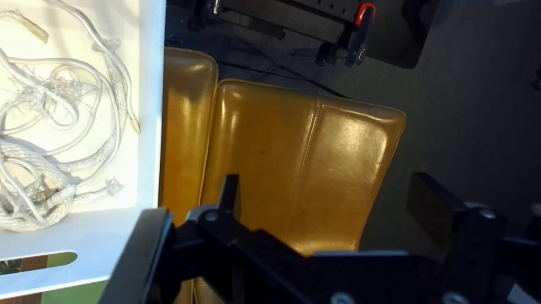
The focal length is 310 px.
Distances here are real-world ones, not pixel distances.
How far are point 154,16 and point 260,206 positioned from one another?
0.417 meters

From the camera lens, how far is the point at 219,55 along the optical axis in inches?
46.70

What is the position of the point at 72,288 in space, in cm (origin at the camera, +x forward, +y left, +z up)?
(47.6, 30.2, -21.0)

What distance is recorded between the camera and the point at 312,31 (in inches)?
21.11

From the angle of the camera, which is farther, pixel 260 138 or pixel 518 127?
pixel 518 127

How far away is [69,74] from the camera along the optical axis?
1.425 feet

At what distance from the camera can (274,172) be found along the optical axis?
630 millimetres

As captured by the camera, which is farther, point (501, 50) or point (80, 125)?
point (501, 50)

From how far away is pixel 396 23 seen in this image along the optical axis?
602 millimetres

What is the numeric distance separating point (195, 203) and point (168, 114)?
6.88 inches

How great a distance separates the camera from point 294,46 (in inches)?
50.76

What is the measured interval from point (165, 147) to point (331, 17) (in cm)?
36.1

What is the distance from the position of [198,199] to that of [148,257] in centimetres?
50.1

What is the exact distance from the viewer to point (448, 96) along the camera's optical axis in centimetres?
170.4

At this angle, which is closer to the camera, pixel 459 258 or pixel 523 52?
pixel 459 258

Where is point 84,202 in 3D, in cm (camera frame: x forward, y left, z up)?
(49.4, 29.4, -8.0)

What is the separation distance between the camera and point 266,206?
64.8 centimetres

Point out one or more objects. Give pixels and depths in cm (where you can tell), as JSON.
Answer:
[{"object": "shiny brown chair", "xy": [287, 160], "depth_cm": 63.4}, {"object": "rope", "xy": [51, 173]}]
